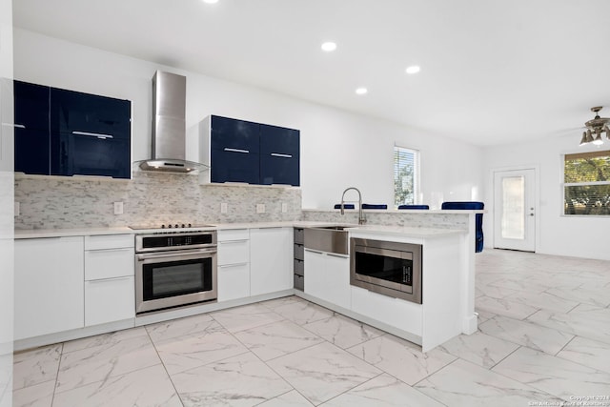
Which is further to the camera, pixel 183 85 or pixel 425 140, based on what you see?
pixel 425 140

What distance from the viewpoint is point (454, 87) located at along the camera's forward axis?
423 centimetres

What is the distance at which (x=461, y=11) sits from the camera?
259cm

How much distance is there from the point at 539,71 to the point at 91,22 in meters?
4.68

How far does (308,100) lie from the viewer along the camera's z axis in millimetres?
4812

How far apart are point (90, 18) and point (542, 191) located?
340 inches

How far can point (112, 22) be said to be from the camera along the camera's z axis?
2748mm

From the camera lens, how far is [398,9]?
8.41ft

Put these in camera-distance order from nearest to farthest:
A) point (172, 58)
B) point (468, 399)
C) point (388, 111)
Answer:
point (468, 399) → point (172, 58) → point (388, 111)

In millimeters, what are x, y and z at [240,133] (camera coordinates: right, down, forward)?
(-744, -805, 3678)

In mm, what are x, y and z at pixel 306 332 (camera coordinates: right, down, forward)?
(12, 1098, 2715)

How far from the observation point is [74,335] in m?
2.59

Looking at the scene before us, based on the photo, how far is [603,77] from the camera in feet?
12.7

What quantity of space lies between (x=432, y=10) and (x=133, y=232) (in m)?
3.12

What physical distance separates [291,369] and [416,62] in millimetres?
3298

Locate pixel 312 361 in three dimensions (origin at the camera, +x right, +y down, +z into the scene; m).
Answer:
(0.05, 1.10, 2.20)

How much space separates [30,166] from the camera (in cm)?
259

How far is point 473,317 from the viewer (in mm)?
2703

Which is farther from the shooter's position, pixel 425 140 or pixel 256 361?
pixel 425 140

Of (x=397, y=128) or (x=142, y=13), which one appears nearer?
(x=142, y=13)

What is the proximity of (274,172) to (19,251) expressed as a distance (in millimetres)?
2490

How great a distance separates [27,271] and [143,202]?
3.92ft

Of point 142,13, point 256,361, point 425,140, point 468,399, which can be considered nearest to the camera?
point 468,399
